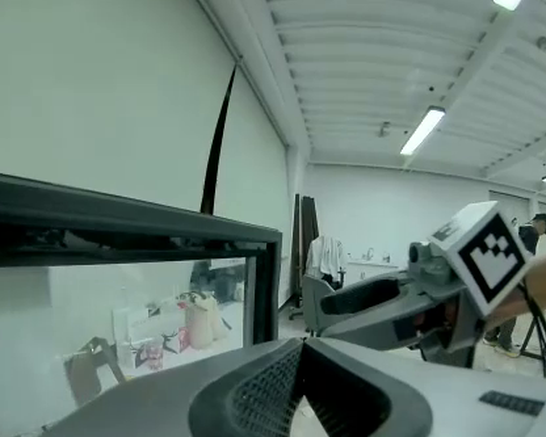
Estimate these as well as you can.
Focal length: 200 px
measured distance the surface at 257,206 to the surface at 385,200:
2.5 meters
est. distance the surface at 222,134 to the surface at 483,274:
1.7 meters
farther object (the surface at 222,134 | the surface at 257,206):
the surface at 257,206
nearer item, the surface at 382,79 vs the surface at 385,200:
the surface at 382,79
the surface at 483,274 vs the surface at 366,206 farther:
the surface at 366,206
